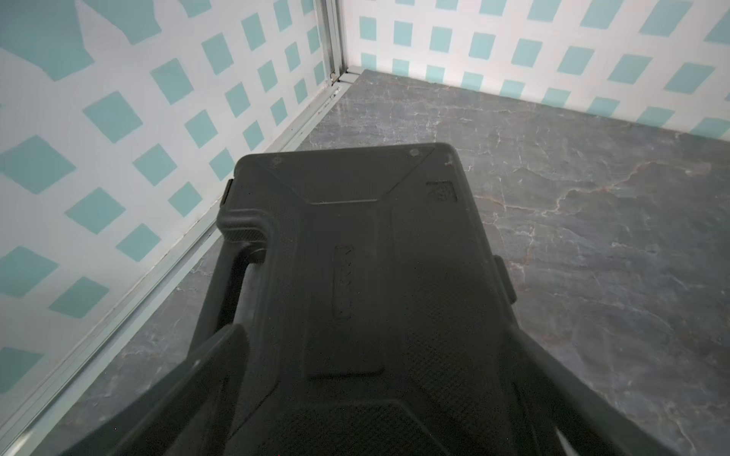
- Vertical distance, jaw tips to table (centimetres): 9.1
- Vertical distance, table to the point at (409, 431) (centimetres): 6.4
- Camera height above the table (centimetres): 19.7
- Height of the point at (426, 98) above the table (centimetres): 0.0
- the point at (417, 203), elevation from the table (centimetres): 6.3
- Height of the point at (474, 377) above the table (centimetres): 6.4
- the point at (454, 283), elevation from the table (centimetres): 6.3
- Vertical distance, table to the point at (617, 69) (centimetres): 5.1
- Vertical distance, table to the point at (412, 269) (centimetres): 6.3
